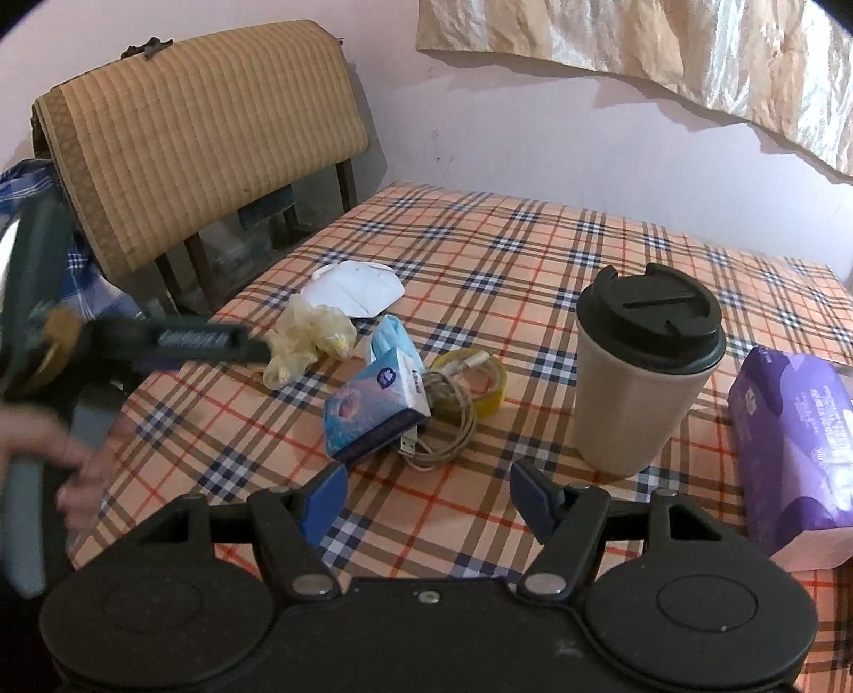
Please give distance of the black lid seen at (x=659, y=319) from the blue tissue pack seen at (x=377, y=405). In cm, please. 16.7 cm.
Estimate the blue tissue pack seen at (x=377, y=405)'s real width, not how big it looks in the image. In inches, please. 2.0 in.
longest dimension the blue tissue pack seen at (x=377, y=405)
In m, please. 0.077 m.
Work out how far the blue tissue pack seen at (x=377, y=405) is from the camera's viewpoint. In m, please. 0.243 m.
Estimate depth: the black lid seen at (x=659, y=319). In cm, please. 16.5 cm.
